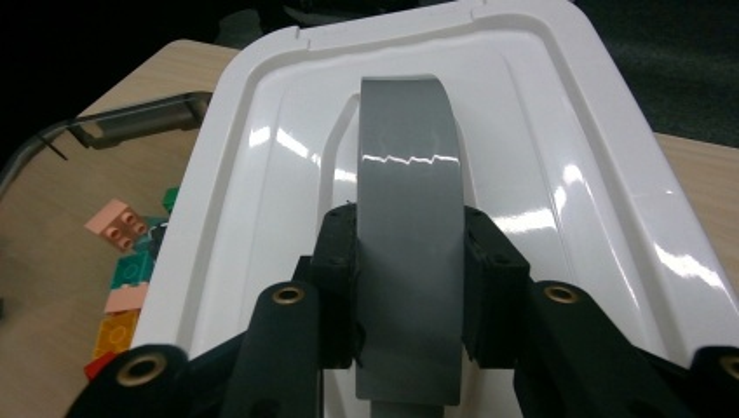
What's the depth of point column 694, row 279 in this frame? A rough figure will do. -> 9 cm.
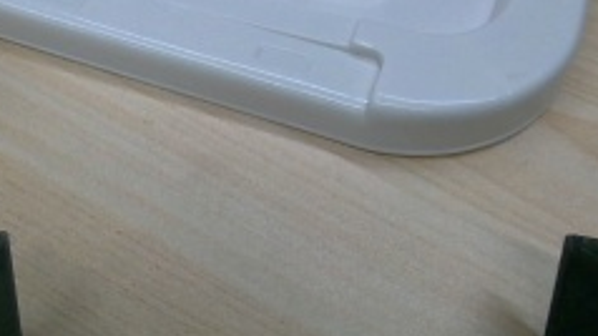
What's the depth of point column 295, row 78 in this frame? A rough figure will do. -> 11 cm.
